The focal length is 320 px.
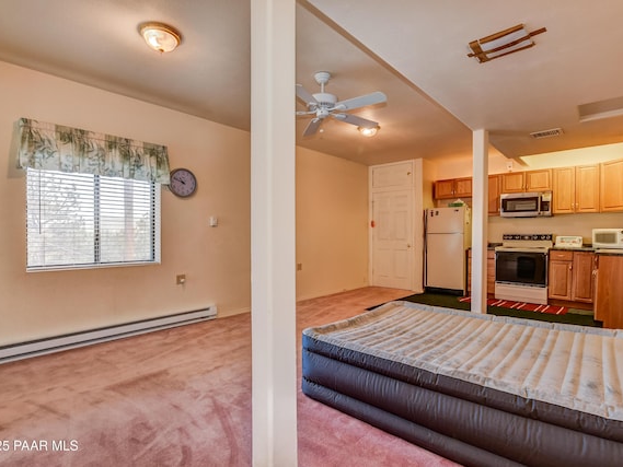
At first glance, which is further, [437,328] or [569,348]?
[437,328]

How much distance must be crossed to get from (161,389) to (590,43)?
3.72 metres

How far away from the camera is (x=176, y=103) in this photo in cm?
364

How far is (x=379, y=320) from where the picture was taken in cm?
271

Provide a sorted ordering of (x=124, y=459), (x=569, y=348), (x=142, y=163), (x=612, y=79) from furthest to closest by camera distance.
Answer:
(x=142, y=163)
(x=612, y=79)
(x=569, y=348)
(x=124, y=459)

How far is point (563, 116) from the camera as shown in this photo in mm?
3243

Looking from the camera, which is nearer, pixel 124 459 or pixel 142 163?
pixel 124 459

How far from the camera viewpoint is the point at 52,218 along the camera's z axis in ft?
10.1

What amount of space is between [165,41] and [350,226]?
4585mm

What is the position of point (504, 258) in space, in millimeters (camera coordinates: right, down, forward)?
(3248, 425, 5251)

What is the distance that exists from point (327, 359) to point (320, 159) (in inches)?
164

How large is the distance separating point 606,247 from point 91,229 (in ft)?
21.9

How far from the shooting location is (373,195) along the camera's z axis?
22.0 feet

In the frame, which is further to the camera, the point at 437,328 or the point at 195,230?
the point at 195,230

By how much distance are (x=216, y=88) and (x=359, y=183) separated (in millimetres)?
3890

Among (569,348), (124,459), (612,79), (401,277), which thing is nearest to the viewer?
(124,459)

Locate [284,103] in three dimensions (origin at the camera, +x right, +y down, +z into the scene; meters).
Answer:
(-0.10, -0.50, 1.21)

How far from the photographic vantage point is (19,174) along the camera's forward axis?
2.90 meters

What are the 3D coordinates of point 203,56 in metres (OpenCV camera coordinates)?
(-0.88, -1.45, 2.62)

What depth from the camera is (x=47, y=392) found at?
2.28 m

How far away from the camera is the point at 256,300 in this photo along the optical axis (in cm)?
121

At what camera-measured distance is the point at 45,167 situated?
292 centimetres

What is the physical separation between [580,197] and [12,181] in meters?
7.13
